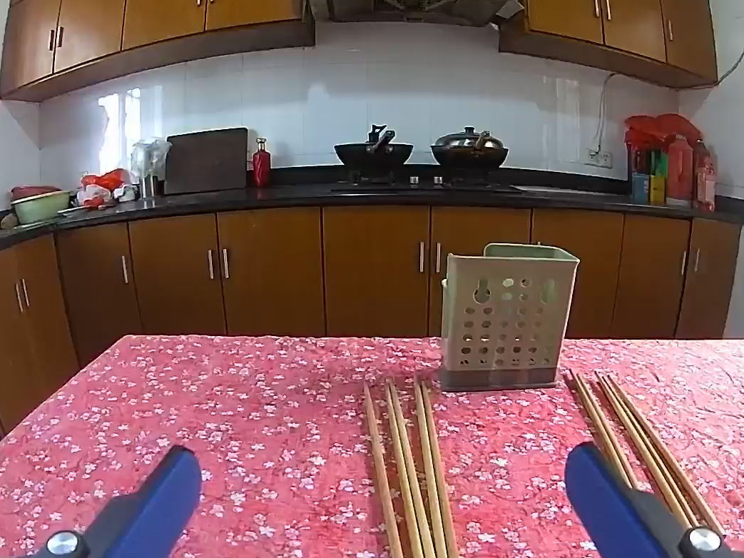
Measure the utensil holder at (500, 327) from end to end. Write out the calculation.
Real size ≈ 15.9 cm
Endpoints: (507, 389), (511, 243)
Size in pixels = √((511 - 507)² + (389 - 243)²) = 146 px
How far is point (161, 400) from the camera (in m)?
0.42
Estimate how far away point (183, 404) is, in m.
0.42
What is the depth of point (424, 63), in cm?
182.3
